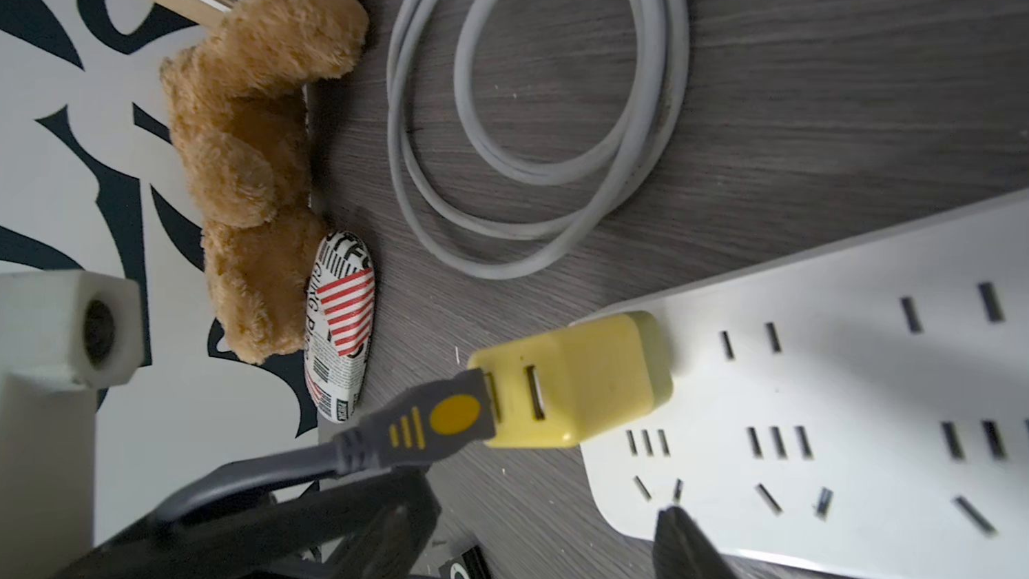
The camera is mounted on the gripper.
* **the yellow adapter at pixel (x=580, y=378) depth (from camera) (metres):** 0.12
